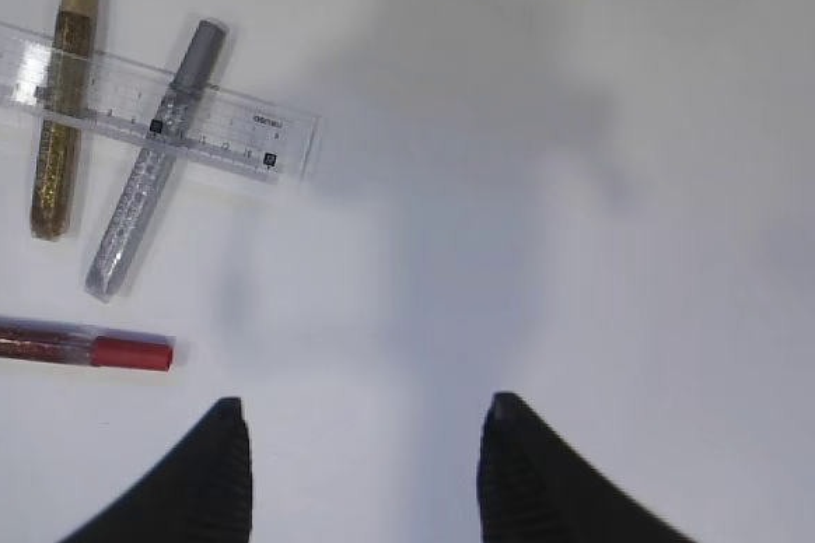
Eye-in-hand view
the red glitter glue tube at [44, 340] depth value - 305 millimetres
left/right shift for the red glitter glue tube at [44, 340] - 138 millimetres left
vertical aim offset for the gold glitter glue tube at [65, 116], gripper frame - 10 millimetres up
the silver glitter glue tube at [150, 178] lateral side - left
the gold glitter glue tube at [65, 116] left or right of hand - left
